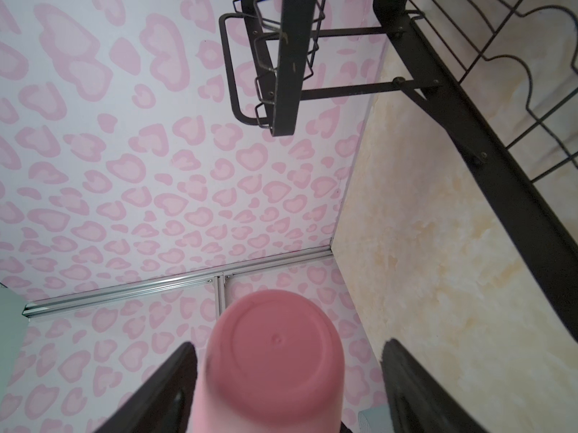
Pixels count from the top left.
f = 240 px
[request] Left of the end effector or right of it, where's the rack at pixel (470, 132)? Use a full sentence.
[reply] Horizontally, the rack at pixel (470, 132) is offset from the gripper to the right.
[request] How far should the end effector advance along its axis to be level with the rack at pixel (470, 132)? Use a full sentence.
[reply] The forward offset of the rack at pixel (470, 132) from the gripper's fingertips along the tool axis is 19.0 centimeters.
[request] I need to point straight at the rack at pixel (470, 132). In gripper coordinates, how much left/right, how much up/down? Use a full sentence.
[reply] The alignment correction needed for the rack at pixel (470, 132) in the gripper's frame is 18.1 centimeters right and 5.1 centimeters up.
